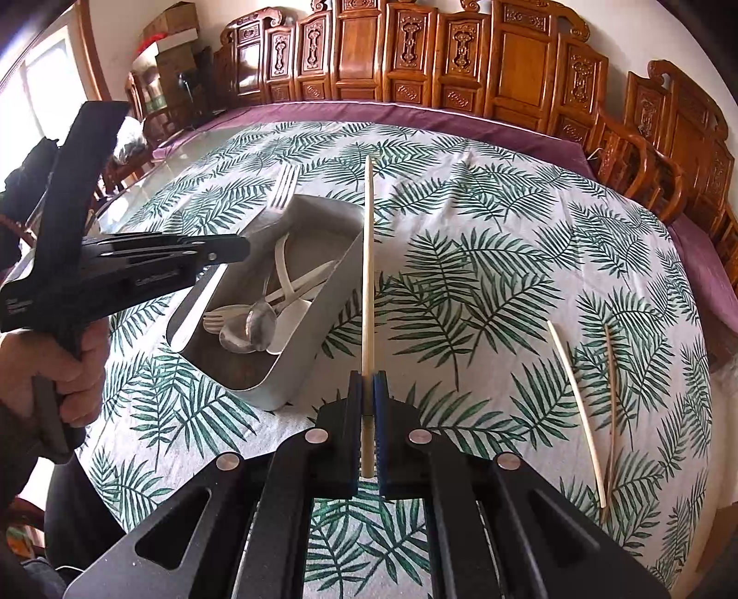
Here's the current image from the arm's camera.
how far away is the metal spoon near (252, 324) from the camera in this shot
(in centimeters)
around 23.6 cm
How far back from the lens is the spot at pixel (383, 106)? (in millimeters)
around 935 mm
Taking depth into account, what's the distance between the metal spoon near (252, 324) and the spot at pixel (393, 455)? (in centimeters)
around 19.8 cm
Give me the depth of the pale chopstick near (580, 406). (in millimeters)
around 191 mm
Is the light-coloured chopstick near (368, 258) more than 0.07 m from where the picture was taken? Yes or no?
yes
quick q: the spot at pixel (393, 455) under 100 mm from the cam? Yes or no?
yes
